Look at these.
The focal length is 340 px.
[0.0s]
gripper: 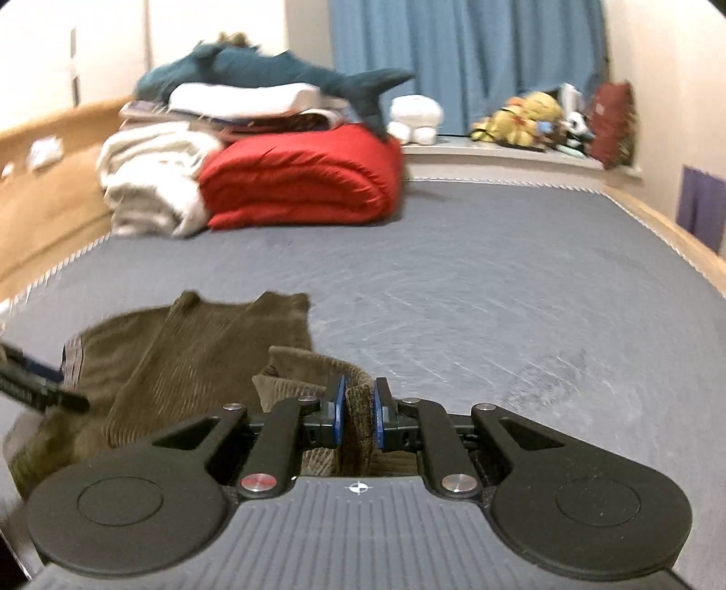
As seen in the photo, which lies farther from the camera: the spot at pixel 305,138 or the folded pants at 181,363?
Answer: I'd go with the spot at pixel 305,138.
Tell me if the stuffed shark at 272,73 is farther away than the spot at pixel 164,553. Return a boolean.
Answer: true
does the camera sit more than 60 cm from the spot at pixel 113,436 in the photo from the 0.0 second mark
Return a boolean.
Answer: false
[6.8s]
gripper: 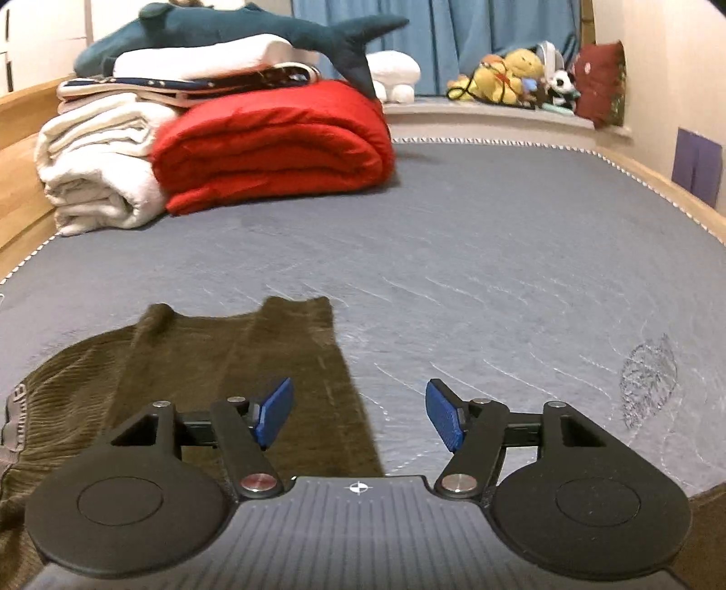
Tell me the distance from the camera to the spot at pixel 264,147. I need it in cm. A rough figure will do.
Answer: 62 cm.
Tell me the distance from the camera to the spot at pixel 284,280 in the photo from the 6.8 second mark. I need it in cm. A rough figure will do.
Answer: That's 44 cm.
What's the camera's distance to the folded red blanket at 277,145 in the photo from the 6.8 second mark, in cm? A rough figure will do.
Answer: Roughly 62 cm.
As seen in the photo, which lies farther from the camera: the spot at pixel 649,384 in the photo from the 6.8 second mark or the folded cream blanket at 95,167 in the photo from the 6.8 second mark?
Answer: The folded cream blanket at 95,167 in the photo from the 6.8 second mark is the farther one.
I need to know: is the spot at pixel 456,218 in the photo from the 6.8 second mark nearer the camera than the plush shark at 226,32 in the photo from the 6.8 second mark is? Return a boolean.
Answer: true
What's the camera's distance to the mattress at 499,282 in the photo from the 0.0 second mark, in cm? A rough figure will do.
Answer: I'd say 53 cm.
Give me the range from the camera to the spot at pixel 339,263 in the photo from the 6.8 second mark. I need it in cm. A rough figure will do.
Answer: Looks like 46 cm.
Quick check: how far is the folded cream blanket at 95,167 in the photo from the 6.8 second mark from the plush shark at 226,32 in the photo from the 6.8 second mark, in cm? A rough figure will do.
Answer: Around 50 cm.
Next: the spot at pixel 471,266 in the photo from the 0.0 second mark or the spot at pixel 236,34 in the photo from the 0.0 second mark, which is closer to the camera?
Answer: The spot at pixel 471,266 in the photo from the 0.0 second mark, by the look of it.
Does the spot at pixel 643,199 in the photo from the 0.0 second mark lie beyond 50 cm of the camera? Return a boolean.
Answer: true
